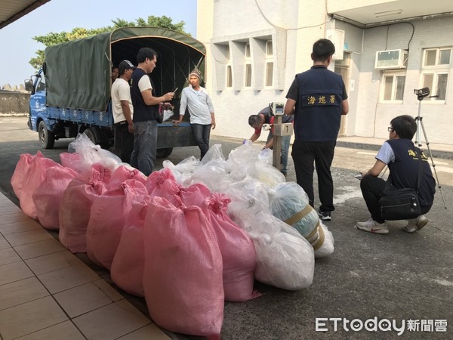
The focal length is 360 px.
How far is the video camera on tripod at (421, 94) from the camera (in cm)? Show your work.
Edges: (414, 93), (429, 90)
Actual span ≈ 20.8 cm
Apparent span = √((429 - 414)² + (93 - 90)²) = 15 px
Distance from the camera = focal length × actual span / apparent span = 360 × 20.8 / 15 = 499.2 cm
